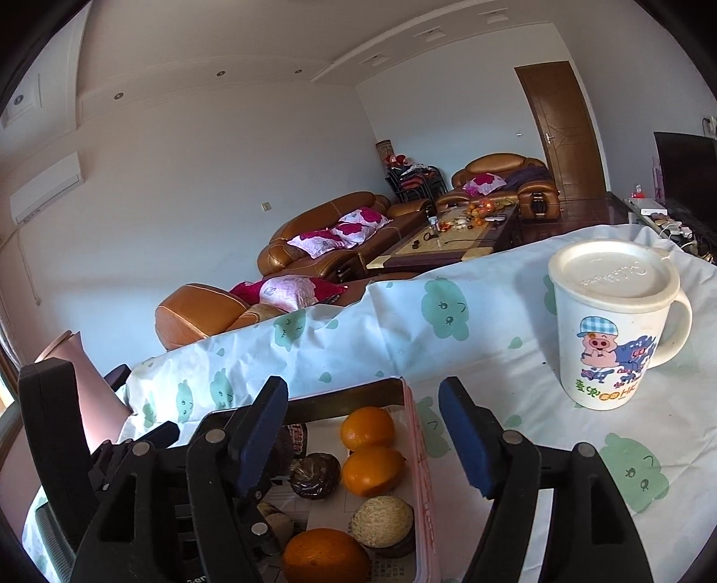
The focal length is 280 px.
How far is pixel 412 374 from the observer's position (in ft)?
0.835

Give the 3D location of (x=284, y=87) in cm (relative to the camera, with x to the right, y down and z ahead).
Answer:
(-105.2, -300.4, 272.5)

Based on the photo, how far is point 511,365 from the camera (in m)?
0.210

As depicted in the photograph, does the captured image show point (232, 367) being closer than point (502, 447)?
No

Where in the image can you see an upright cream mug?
[614,328]

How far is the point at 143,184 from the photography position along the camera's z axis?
1.705 meters

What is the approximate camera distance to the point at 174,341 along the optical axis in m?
1.416

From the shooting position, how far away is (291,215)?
9.708 feet

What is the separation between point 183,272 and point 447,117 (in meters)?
4.057

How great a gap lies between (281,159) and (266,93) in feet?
3.416

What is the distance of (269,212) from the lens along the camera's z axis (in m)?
2.759

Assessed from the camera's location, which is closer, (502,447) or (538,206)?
(502,447)

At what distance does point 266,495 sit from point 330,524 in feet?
0.217

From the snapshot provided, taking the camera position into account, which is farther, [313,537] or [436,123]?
[436,123]

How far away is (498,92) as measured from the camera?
2.653 meters

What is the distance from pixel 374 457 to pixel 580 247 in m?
0.203

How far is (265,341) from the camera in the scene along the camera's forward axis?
309 millimetres

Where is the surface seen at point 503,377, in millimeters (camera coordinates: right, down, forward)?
(119, 57, 205)
